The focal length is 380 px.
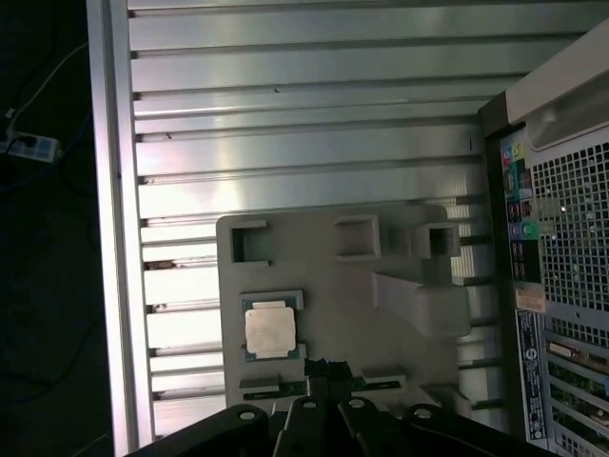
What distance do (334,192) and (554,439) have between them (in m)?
0.302

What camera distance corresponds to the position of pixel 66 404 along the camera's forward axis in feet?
3.662

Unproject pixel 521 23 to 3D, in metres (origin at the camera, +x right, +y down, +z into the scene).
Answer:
(0.219, -0.211, 0.374)

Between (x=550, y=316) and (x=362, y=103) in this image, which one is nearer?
(x=550, y=316)

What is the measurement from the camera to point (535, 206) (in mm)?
310

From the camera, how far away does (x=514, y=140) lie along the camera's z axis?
1.081ft

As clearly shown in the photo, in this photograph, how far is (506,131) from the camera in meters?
0.330

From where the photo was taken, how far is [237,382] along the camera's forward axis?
0.339 meters

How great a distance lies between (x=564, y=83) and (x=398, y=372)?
10.15 inches

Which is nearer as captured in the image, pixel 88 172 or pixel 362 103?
pixel 362 103

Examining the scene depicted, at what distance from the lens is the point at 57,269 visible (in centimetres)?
111.9

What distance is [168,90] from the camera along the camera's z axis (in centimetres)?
35.2

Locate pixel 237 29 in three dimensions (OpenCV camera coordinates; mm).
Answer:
(-64, -195, 357)

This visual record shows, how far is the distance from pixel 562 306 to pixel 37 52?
4.803 feet

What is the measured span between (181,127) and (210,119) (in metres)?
0.028

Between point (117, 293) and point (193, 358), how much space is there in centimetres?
9.2

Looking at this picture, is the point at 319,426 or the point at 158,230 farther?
the point at 158,230

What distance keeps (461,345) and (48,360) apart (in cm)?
122.0

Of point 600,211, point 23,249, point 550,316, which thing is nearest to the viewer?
point 600,211

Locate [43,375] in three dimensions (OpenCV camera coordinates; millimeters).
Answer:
(-782, 426, 1113)

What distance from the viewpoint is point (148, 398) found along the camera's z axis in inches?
13.46

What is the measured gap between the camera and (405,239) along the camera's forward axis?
0.354m

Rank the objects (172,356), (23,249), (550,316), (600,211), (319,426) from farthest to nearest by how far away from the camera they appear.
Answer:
(23,249), (172,356), (550,316), (600,211), (319,426)
